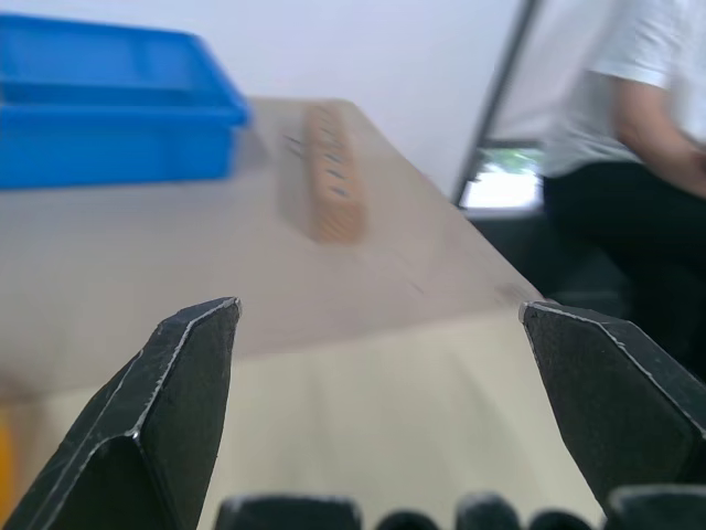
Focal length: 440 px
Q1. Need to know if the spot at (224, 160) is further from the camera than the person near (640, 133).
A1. No

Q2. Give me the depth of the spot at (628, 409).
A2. Approximately 2.6 inches

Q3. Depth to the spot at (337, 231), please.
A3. Approximately 12.6 inches

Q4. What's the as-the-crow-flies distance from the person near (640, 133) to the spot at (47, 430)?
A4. Approximately 38.0 inches

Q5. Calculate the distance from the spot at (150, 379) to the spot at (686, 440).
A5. Approximately 3.0 inches

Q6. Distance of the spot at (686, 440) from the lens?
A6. Approximately 2.3 inches

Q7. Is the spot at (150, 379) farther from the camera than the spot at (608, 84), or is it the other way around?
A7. The spot at (608, 84)

